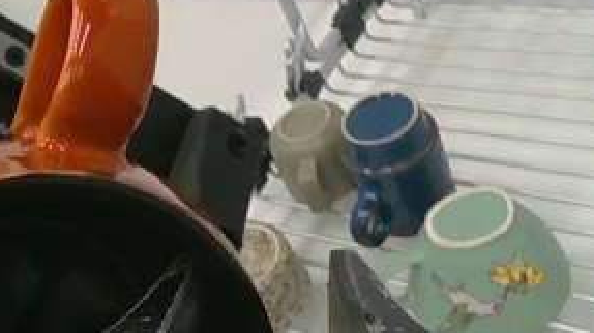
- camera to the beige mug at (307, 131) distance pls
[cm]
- 56.4 centimeters
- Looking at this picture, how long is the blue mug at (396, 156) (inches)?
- 3.7 inches
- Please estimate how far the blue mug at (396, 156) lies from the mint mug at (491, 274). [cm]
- 9.7 centimeters
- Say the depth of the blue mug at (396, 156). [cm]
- 49.6 centimeters
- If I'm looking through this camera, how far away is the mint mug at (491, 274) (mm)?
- 437 millimeters
